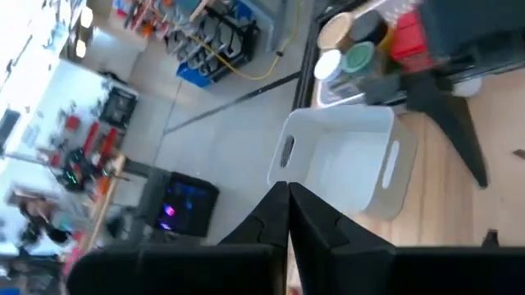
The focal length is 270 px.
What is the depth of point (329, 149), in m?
0.467
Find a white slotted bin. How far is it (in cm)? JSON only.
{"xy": [345, 151], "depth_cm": 43.8}
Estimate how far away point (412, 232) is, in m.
0.318
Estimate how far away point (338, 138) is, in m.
0.459
